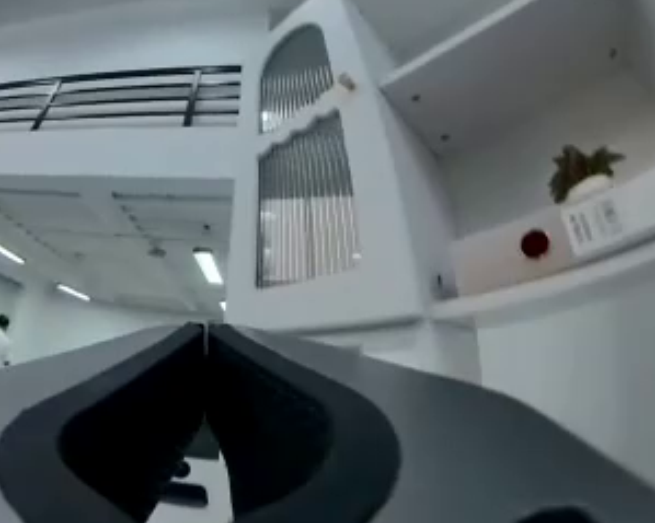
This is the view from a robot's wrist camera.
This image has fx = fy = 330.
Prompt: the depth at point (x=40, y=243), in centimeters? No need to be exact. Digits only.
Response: 346

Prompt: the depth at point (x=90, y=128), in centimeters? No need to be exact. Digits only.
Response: 216

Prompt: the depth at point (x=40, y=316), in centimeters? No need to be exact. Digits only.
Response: 501

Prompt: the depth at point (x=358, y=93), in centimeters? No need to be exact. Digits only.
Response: 46

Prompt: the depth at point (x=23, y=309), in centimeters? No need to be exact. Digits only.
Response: 491

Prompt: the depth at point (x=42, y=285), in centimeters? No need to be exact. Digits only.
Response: 514

